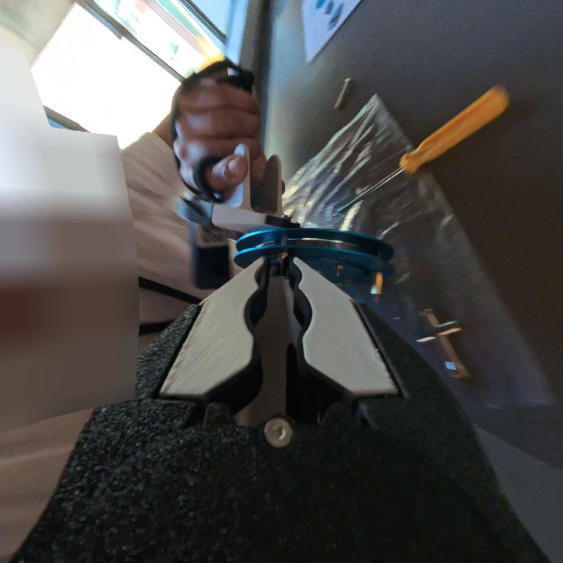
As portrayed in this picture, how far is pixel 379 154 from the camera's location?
24.4cm

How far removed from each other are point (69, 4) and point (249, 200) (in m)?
3.08

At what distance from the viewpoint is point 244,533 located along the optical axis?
0.127ft

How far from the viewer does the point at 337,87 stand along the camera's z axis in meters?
0.33

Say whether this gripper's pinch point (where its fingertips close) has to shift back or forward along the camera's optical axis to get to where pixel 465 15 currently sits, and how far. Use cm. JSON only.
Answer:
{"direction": "forward", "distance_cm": 6.1}

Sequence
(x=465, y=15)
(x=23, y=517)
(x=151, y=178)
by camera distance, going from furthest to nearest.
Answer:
(x=151, y=178) > (x=465, y=15) > (x=23, y=517)

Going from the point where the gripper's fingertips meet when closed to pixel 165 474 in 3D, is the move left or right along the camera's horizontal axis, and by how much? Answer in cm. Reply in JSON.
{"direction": "left", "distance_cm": 2.1}

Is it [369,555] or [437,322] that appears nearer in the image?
[369,555]

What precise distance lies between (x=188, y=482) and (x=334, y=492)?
0.03 metres

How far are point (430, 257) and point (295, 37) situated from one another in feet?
1.84

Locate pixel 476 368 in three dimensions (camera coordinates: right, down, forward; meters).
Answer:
(0.122, 0.055, 0.148)

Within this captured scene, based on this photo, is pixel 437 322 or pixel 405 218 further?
pixel 405 218

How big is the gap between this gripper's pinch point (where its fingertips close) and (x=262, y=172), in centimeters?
10.5

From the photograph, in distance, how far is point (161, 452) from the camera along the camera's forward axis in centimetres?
4.8

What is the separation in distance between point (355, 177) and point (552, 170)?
0.15 meters

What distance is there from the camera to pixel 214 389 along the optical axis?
6.4 cm

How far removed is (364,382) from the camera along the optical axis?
66mm

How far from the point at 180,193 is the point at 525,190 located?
41.4cm

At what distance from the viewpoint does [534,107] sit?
0.16m

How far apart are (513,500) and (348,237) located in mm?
164

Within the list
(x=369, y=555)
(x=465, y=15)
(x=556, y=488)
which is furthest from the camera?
(x=465, y=15)

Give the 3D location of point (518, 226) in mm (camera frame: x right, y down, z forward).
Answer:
(151, -35, 150)

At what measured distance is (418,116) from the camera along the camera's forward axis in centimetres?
22.2

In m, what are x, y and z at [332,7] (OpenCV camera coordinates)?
(0.085, -0.452, 0.390)

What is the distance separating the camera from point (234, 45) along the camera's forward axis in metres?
2.92

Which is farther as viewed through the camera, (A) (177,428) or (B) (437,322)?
(B) (437,322)

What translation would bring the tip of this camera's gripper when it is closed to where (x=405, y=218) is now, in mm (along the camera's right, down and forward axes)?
(109, -40, 54)
